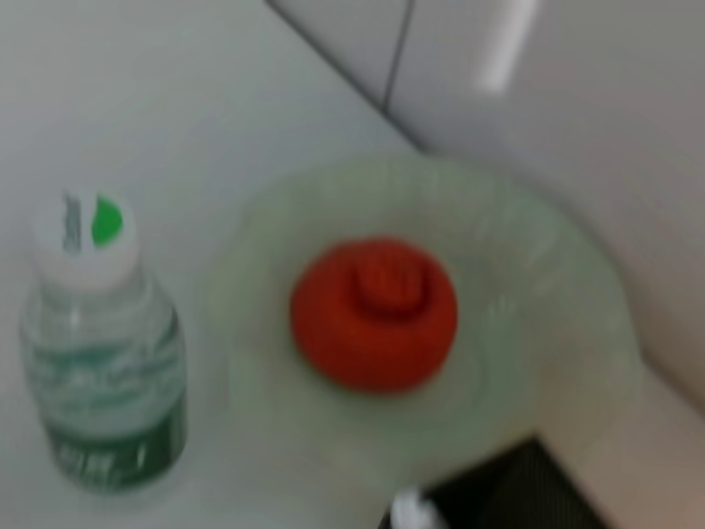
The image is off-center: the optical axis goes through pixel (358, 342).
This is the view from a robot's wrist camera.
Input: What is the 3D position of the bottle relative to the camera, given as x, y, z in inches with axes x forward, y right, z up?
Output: (11.7, -3.4, -0.2)
